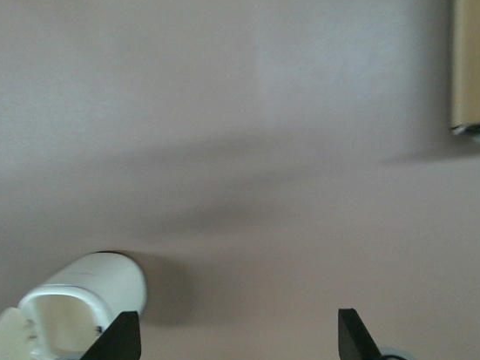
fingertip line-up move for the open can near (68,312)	left: 0.263 meters / down: 0.153 meters
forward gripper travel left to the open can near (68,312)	0.289 meters
